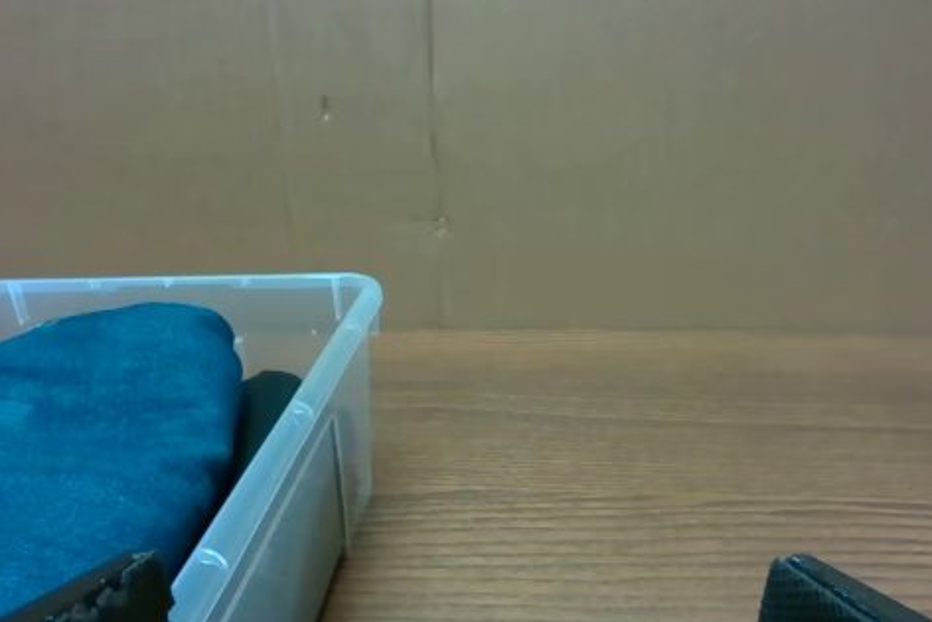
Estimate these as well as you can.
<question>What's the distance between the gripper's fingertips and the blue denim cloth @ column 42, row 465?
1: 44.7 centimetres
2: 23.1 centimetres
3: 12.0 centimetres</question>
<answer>2</answer>
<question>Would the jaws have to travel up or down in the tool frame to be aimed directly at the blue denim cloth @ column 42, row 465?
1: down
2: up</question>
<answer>1</answer>
